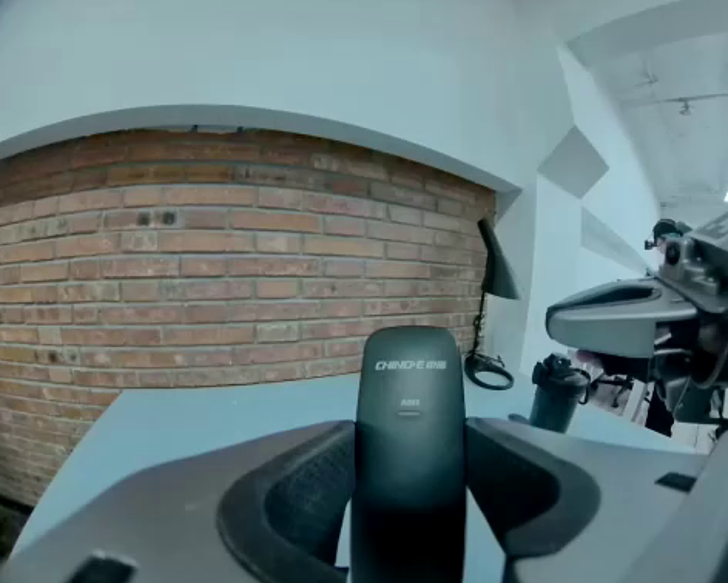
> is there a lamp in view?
yes, there's a dark desk lamp near the wall.
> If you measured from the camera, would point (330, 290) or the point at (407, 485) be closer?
The point at (407, 485) is the nearer one.
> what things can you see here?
a brick wall, a pale table, a desk lamp, a dark bottle-like container, a dark upright device with white lettering, and some grey and black equipment on the right.
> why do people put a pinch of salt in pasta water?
to season the pasta as it cooks
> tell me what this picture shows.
it's a wide-angle view of a pale tabletop in front of a brick wall, with a dark upright device in the middle and another gripper-like device off to the right.
